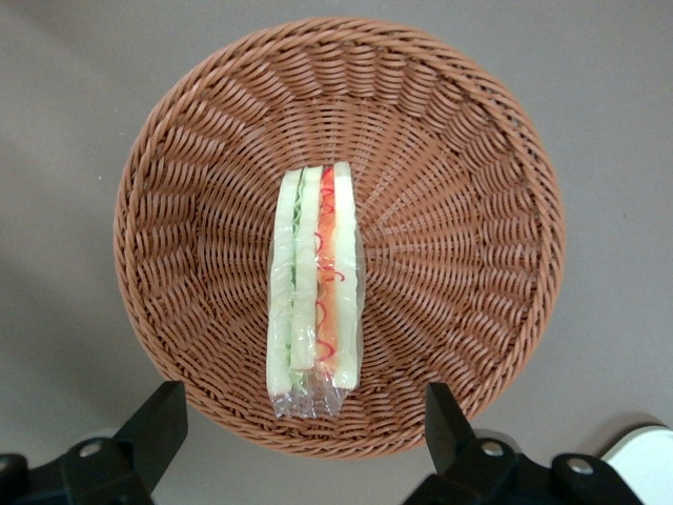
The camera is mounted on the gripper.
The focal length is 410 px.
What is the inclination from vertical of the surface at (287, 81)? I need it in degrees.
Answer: 29
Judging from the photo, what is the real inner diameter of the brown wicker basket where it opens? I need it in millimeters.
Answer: 272
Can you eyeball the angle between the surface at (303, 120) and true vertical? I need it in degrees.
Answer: 87
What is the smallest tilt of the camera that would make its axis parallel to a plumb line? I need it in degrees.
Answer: 11
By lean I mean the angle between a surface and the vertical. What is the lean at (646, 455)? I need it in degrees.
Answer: 90
